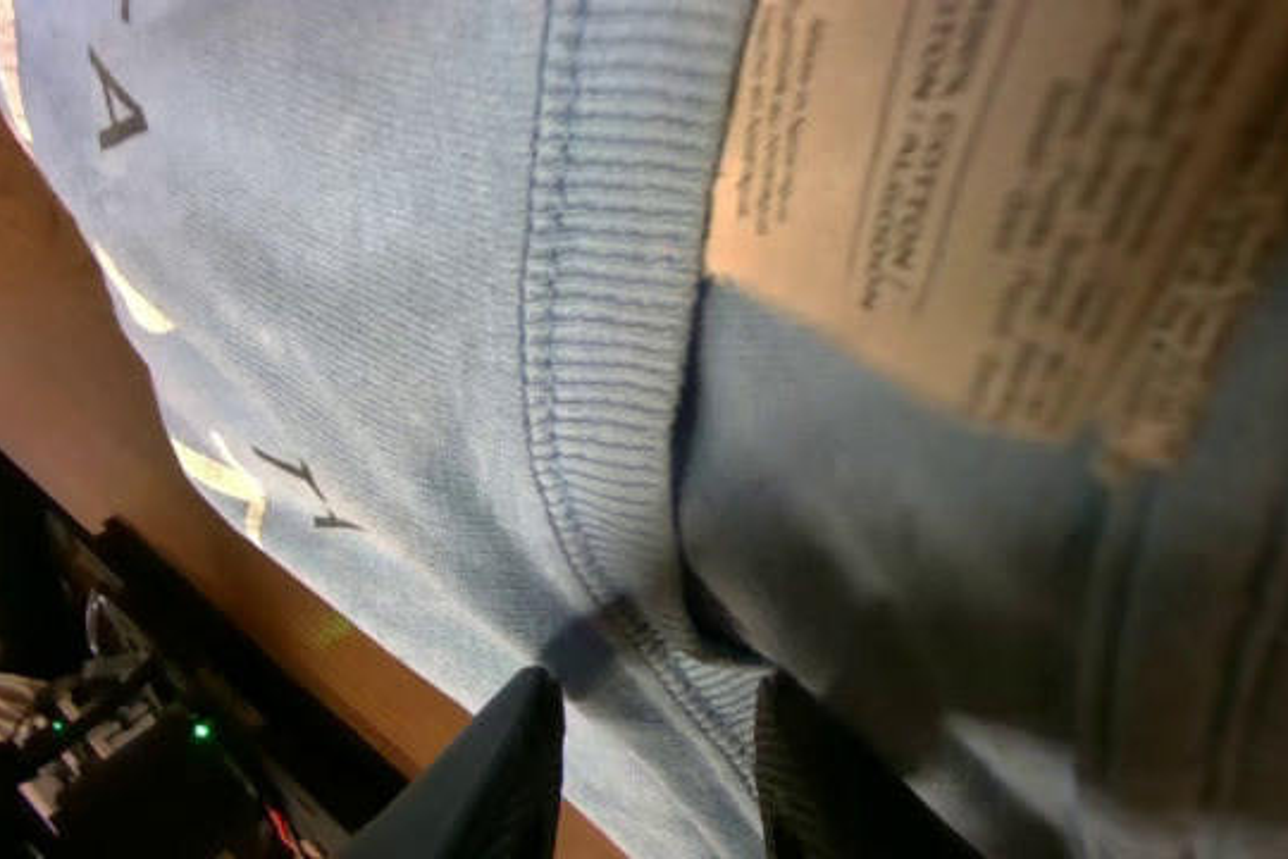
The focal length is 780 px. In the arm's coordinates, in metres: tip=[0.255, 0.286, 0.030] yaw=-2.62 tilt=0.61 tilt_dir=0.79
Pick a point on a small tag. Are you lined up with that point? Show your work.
Small tag: at (988, 146)
Going straight down, the gripper lands at: (661, 703)
Offset right in the image: about 0.023 m
Offset up in the image: about 0.070 m
Image right, in the arm's axes = (cos(yaw), sin(yaw)) = (cos(-2.62), sin(-2.62)) = (-0.867, -0.498)
Image up, in the arm's axes = (-sin(yaw), cos(yaw)) = (0.498, -0.867)
Move = offset right * image right + offset up * image up = 0.023 * (-0.867, -0.498) + 0.070 * (0.498, -0.867) = (0.015, -0.072) m
Target = tip + move = (0.255, 0.286) + (0.015, -0.072) = (0.270, 0.214) m
Length of the move = sqrt(0.015^2 + (-0.072)^2) = 0.074 m
Lined up (within 0.02 m)? 0.074 >= 0.02, so no
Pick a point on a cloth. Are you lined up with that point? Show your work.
Cloth: at (385, 187)
Going straight down, the gripper lands at: (661, 703)
Offset right in the image: about -0.031 m
Offset up in the image: about 0.059 m
Image right, in the arm's axes = (cos(yaw), sin(yaw)) = (cos(-2.62), sin(-2.62)) = (-0.867, -0.498)
Image up, in the arm's axes = (-sin(yaw), cos(yaw)) = (0.498, -0.867)
Move = offset right * image right + offset up * image up = -0.031 * (-0.867, -0.498) + 0.059 * (0.498, -0.867) = (0.056, -0.036) m
Target = tip + move = (0.255, 0.286) + (0.056, -0.036) = (0.311, 0.250) m
Length of the move = sqrt(0.056^2 + (-0.036)^2) = 0.067 m
Lined up (within 0.02 m)? 0.067 >= 0.02, so no
